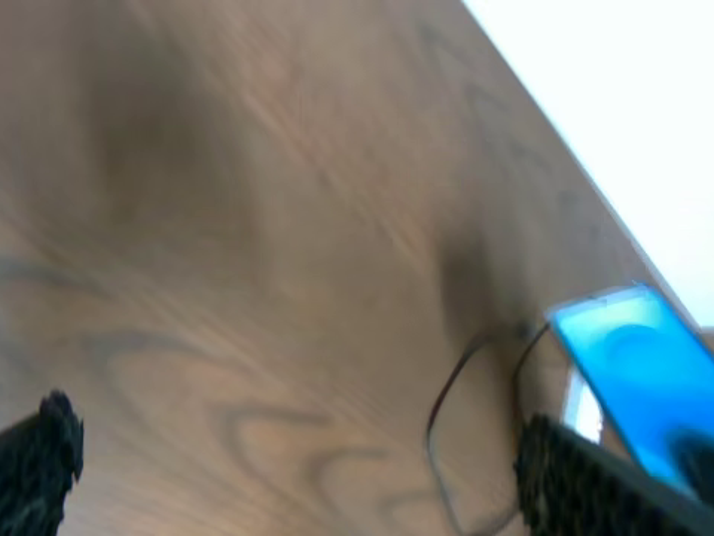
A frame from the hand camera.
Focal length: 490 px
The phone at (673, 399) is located 28.9 centimetres from the end effector's fingertips.
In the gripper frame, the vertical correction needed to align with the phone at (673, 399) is 12.0 centimetres down.
